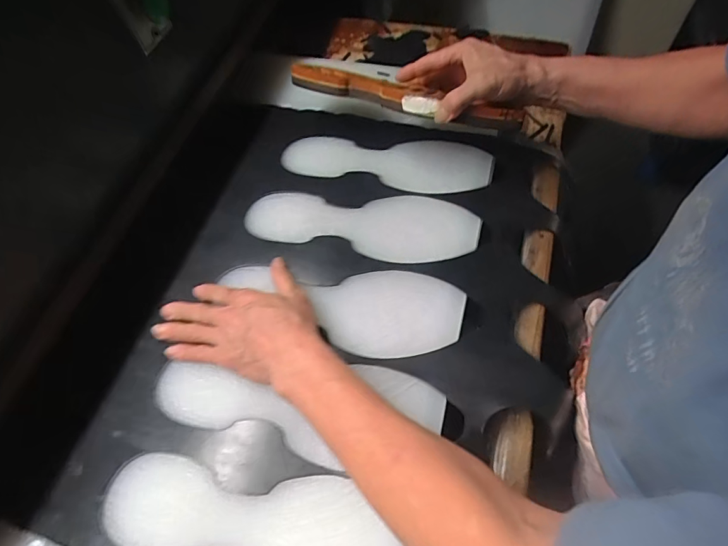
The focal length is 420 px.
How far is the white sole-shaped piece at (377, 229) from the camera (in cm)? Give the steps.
Endpoints: (244, 224), (481, 230)
Physical span ≈ 28.1 cm
Apparent span = √((481 − 244)² + (230 − 224)²) = 237 px
Distance from the camera = focal length × physical span / apparent span = 420 × 28.1 / 237 = 49.8 cm
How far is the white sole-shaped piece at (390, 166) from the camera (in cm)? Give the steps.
Endpoints: (280, 162), (493, 170)
Physical span ≈ 27.8 cm
Apparent span = √((493 − 280)² + (170 − 162)²) = 213 px
Distance from the camera = focal length × physical span / apparent span = 420 × 27.8 / 213 = 54.8 cm
